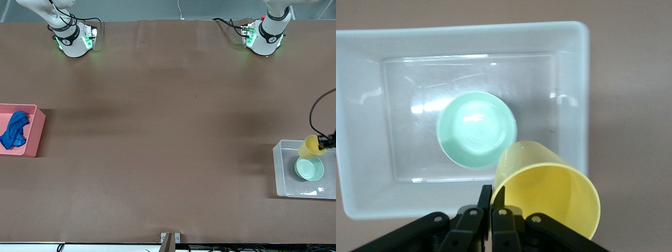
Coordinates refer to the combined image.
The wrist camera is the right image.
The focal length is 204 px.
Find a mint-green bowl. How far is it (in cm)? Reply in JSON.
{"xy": [475, 138], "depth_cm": 35.6}
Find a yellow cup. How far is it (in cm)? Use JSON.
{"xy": [552, 193], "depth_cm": 19.2}
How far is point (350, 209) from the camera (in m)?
0.268
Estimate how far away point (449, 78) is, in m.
0.343
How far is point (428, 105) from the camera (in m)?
0.349
